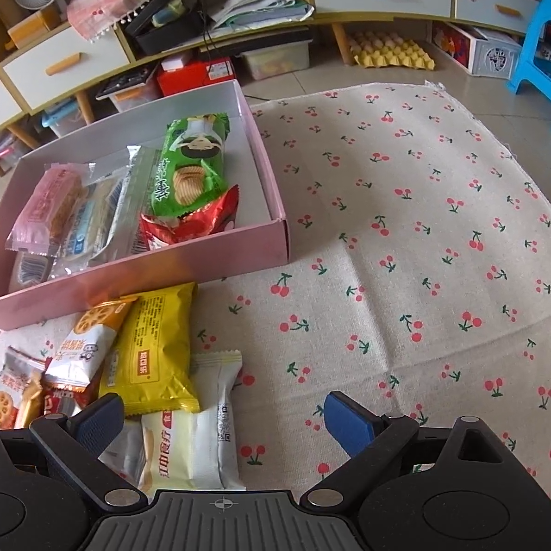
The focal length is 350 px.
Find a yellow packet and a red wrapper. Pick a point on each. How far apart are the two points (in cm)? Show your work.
Yellow packet: at (158, 350), depth ~ 18.7 cm
Red wrapper: at (190, 221), depth ~ 21.9 cm
Gap in the image plane ~ 8.1 cm
Depth gap = 21.9 - 18.7 = 3.2 cm
Distance = sqrt(gap in the image plane**2 + depth gap**2) = sqrt(8.1**2 + 3.2**2) = 8.7 cm
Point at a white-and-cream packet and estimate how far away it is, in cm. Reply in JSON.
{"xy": [196, 438], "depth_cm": 17.6}
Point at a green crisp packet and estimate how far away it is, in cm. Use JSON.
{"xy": [190, 170], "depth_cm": 23.2}
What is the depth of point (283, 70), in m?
0.872
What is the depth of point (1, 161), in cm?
104.4
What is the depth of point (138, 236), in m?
0.234
